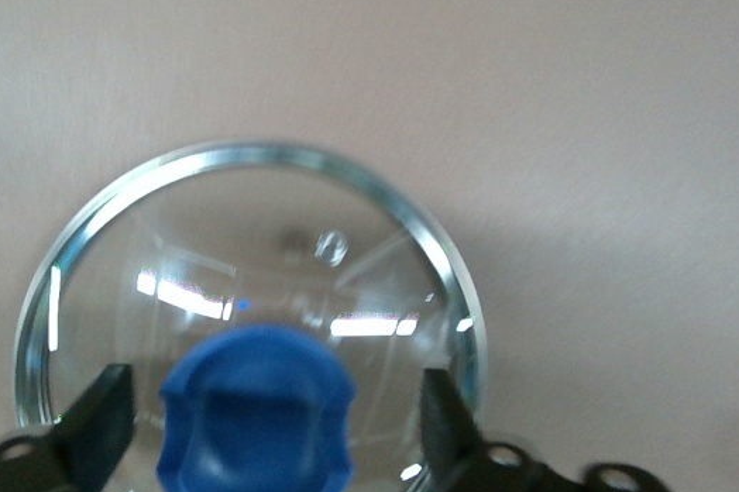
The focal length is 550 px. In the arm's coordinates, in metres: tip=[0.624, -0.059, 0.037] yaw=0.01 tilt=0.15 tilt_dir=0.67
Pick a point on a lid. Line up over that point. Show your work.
Lid: pixel (277, 298)
Spot straight below the gripper: (277, 405)
Error right in the image ≈ 0.003 m
Error up in the image ≈ 0.025 m
Image right, in the arm's axes = (cos(yaw), sin(yaw)) = (cos(0.01), sin(0.01)) = (1.000, 0.010)
Image up, in the arm's axes = (-sin(yaw), cos(yaw)) = (-0.010, 1.000)
Move = error right × image right + error up × image up = 0.003 × (1.000, 0.010) + 0.025 × (-0.010, 1.000) = (0.003, 0.025) m
Target = tip + move = (0.624, -0.059) + (0.003, 0.025) = (0.627, -0.034) m
Length of the move = √(0.003² + 0.025²) = 0.025 m
Already lined up (within 0.02 m)? 0.025 ≥ 0.02, so no
